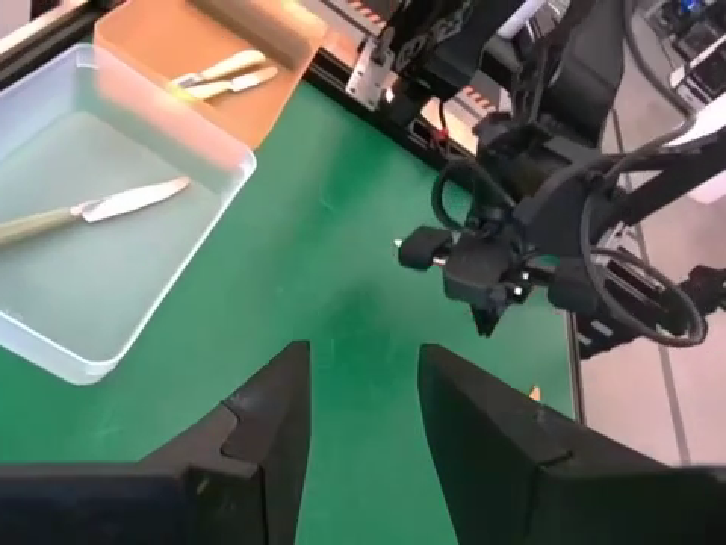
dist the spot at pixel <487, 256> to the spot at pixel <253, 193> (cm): 25.5
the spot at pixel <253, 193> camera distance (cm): 52.0
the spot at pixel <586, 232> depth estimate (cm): 37.3
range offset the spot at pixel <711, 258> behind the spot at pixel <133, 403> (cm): 297.8
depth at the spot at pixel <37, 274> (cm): 35.7
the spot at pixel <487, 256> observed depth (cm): 41.0
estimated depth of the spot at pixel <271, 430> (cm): 6.5
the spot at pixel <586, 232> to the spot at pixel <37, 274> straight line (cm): 41.6
